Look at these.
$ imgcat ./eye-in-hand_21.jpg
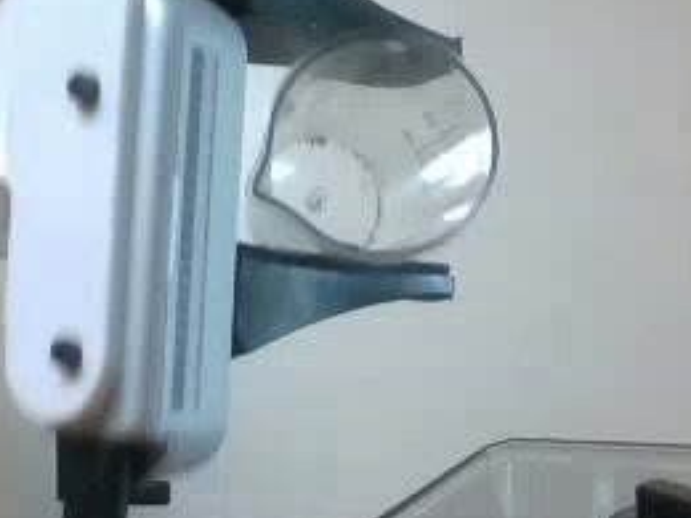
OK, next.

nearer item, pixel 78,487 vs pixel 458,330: pixel 78,487
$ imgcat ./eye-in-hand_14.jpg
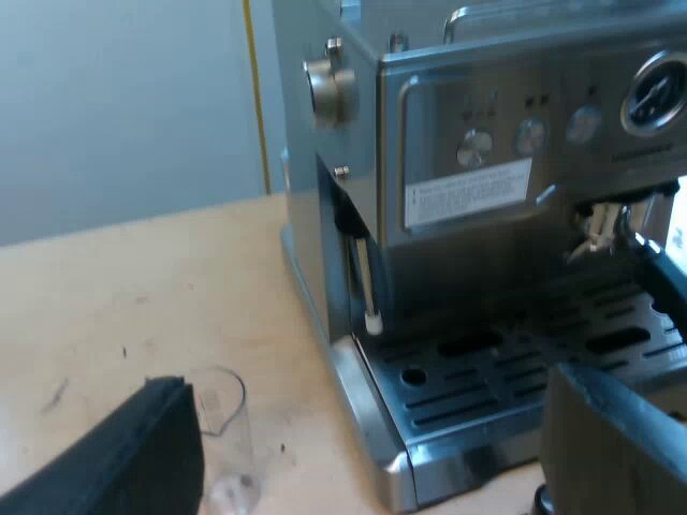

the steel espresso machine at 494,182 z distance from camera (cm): 33.1
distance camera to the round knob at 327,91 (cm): 34.6
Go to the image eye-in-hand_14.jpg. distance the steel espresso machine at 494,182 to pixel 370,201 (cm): 6.3
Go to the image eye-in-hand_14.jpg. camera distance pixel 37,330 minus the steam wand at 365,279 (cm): 15.5
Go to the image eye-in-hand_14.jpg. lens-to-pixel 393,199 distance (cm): 31.9
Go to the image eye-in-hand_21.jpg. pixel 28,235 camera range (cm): 26.8
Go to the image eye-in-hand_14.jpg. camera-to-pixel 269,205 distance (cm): 76.6
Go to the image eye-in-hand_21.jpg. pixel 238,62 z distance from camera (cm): 28.2
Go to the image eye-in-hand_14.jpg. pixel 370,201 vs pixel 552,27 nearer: pixel 552,27
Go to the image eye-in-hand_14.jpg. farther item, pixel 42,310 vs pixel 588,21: pixel 42,310
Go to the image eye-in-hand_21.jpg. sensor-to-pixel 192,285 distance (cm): 26.7
